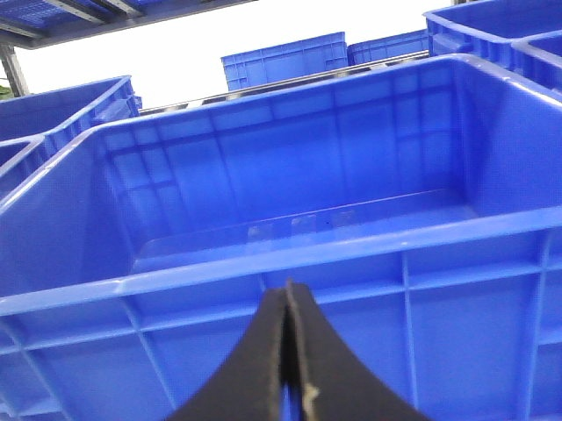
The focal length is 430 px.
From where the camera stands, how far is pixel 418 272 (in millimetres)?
205

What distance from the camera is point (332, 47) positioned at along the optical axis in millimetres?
1326

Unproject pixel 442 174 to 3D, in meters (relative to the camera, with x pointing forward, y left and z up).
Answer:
(0.502, -0.183, 0.032)

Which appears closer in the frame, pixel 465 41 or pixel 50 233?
pixel 50 233

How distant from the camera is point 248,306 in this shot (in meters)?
0.212

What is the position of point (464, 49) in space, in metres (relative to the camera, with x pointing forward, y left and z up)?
(0.551, -0.228, 0.193)

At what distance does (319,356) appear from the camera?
80mm

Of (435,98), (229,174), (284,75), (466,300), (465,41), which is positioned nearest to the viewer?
(466,300)

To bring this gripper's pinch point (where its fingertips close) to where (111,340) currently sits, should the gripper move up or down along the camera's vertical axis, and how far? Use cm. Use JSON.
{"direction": "down", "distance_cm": 4.1}

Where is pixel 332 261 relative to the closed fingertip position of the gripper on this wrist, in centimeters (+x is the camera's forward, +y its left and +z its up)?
(8.4, -2.2, 0.4)

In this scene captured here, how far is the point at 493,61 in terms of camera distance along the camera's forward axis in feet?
1.597

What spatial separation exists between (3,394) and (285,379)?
0.228 metres

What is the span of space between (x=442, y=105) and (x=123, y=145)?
35.5cm

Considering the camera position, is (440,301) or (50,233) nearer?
(440,301)

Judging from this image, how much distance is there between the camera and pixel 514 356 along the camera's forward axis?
23.3 centimetres

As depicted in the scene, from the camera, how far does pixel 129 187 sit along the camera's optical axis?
1.673 feet

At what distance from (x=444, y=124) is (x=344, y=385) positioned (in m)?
0.452

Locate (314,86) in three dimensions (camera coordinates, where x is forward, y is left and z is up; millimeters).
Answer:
(458, -32, 123)

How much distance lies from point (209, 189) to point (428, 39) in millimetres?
448

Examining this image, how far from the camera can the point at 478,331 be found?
225 mm

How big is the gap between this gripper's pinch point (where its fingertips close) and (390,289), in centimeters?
10.4

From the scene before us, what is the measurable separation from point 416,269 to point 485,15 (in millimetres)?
666

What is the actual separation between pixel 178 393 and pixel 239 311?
0.074 meters

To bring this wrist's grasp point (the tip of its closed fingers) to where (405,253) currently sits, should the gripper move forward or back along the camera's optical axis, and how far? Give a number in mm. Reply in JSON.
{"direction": "forward", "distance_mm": 80}

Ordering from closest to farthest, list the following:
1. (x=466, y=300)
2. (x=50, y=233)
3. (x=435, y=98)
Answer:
(x=466, y=300), (x=50, y=233), (x=435, y=98)

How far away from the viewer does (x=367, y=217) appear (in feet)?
1.621
